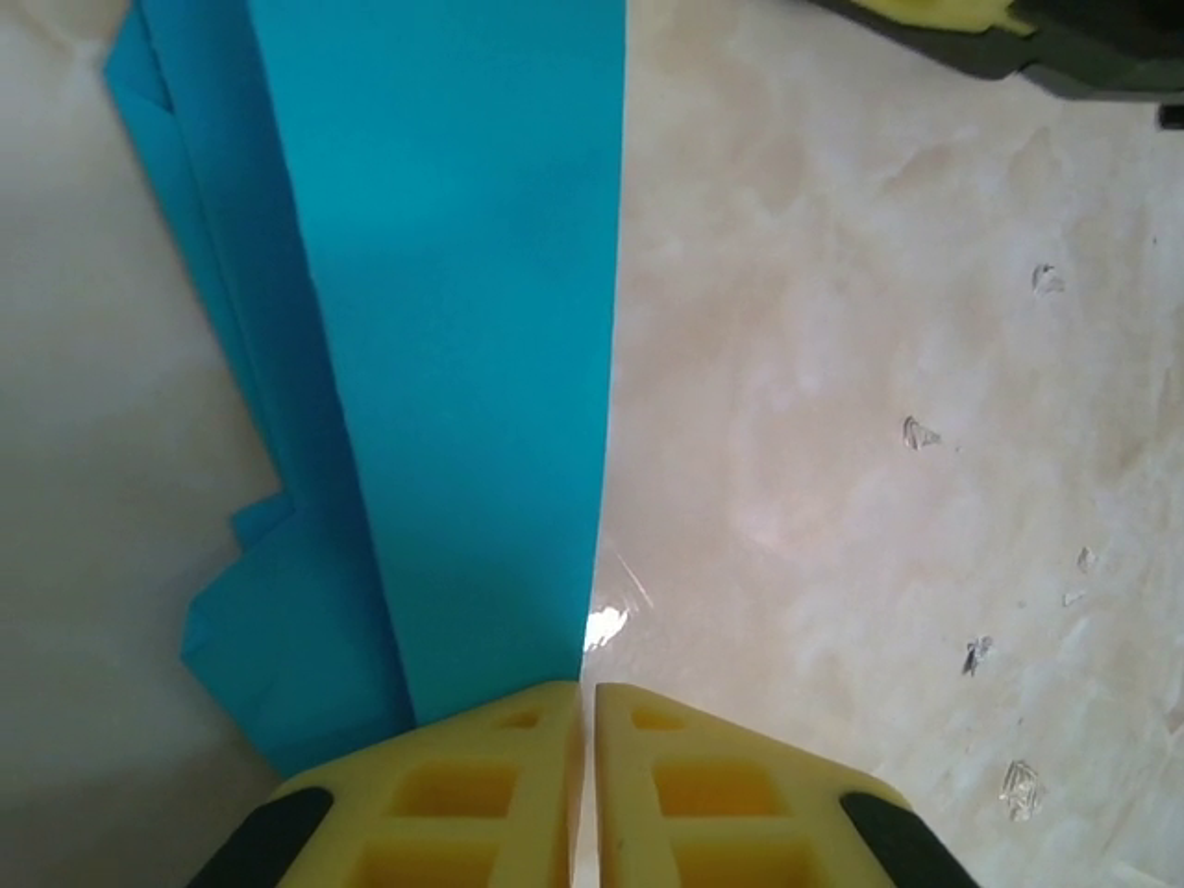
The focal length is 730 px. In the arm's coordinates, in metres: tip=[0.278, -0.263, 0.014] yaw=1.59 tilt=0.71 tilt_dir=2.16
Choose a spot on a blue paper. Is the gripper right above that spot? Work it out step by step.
Blue paper: pixel (470, 341)
Spot straight below the gripper: (574, 708)
Gap right in the picture ≈ -0.016 m
Gap up in the picture ≈ 0.047 m
Picture right, in the arm's axes = (cos(yaw), sin(yaw)) = (cos(1.59), sin(1.59)) = (-0.019, 1.000)
Picture up, in the arm's axes = (-sin(yaw), cos(yaw)) = (-1.000, -0.019)
Move = gap right · picture right + gap up · picture up = -0.016 · (-0.019, 1.000) + 0.047 · (-1.000, -0.019) = (-0.047, -0.017) m
New position = tip + move = (0.278, -0.263) + (-0.047, -0.017) = (0.231, -0.280) m
Length of the move = √((-0.047)² + (-0.017)²) = 0.050 m
Lined up (within 0.02 m)? 0.050 ≥ 0.02, so no
